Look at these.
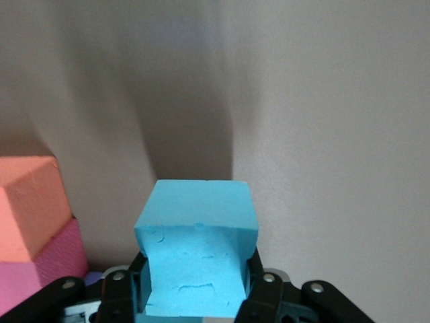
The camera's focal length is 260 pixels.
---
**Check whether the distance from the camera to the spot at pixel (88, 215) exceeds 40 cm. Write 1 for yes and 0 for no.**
0

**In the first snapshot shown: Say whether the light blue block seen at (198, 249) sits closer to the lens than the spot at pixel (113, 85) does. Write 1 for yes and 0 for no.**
1

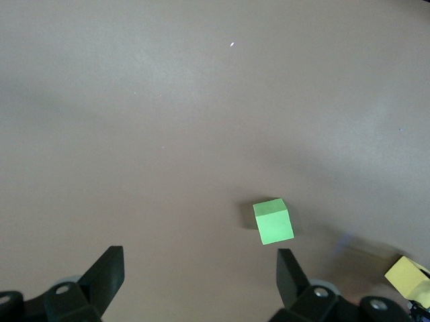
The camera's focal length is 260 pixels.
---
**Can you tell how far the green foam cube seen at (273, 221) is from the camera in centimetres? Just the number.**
48

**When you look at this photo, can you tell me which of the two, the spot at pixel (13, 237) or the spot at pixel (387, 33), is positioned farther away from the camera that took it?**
spot at pixel (13, 237)

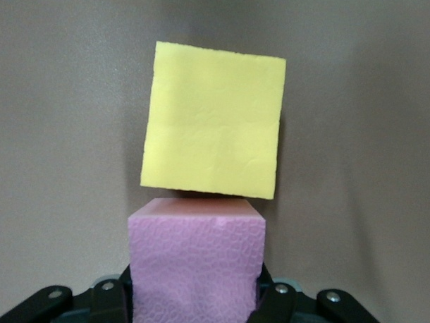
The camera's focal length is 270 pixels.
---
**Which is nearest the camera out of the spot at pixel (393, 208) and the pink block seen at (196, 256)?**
pink block seen at (196, 256)

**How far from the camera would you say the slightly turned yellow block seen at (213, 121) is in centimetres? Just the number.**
12

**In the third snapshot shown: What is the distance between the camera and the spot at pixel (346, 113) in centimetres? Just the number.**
18

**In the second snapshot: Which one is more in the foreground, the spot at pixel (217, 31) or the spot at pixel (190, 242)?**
spot at pixel (217, 31)

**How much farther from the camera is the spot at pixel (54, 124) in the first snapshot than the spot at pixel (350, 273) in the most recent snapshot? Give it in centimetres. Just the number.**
3

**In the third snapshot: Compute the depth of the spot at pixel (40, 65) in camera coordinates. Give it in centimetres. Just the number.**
17

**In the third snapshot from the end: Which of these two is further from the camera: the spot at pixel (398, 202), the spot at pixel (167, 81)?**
spot at pixel (398, 202)

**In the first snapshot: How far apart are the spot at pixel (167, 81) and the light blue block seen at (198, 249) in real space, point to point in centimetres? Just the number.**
13

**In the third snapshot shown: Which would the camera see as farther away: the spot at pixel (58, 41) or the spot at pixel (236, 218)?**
spot at pixel (58, 41)

